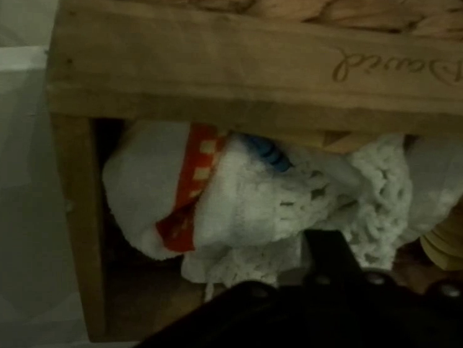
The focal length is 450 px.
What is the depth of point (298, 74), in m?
0.146
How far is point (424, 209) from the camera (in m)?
0.261
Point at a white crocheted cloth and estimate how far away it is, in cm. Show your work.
Location: (256, 230)
Edge pixels: (196, 211), (408, 210)
Span in pixels = √((408 − 196)² + (211 − 210)²) = 212 px
Real span ≈ 9.4 cm
Distance = focal length × real span ÷ span in pixels = 450 × 9.4 ÷ 212 = 20.0 cm
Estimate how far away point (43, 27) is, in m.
0.546
